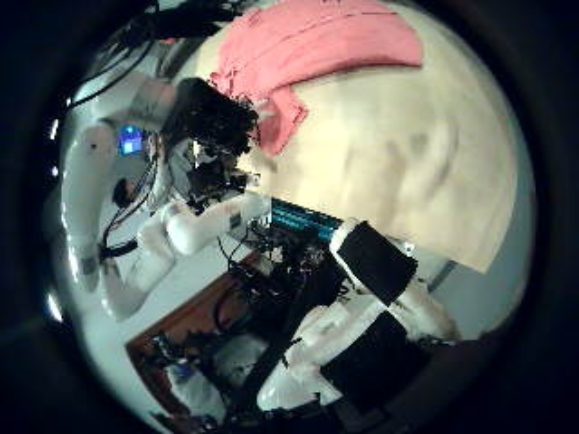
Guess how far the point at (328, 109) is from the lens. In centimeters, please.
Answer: Measured from the camera, the point at (328, 109) is 23.6 cm away.
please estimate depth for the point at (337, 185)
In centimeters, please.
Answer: Along the camera's viewing axis, the point at (337, 185) is 29.3 cm out.
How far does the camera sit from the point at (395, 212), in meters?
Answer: The z-distance from the camera to the point at (395, 212) is 0.237 m.
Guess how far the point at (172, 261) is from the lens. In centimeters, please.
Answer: From the lens, the point at (172, 261) is about 27.6 cm away.
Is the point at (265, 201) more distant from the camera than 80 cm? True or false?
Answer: False.
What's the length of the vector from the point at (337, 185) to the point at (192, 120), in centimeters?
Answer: A straight line from the point at (337, 185) to the point at (192, 120) would be 29.7 cm long.
